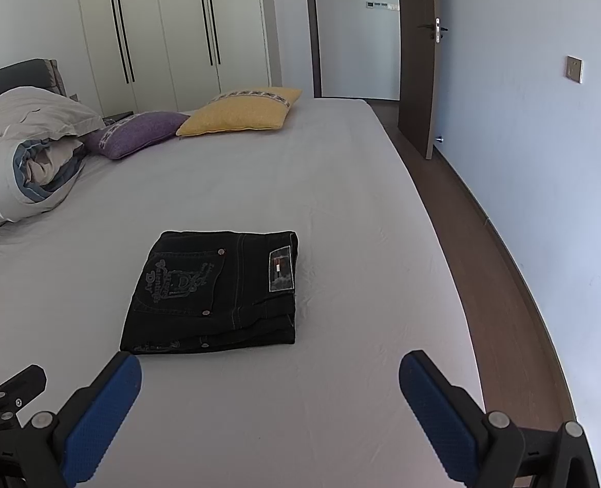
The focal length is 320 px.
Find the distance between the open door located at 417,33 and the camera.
Roughly 6.2 feet.
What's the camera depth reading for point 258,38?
Roughly 6.2 feet.
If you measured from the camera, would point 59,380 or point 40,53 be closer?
Point 59,380.
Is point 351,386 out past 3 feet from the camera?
No.
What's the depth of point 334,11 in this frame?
Roughly 8.9 feet.
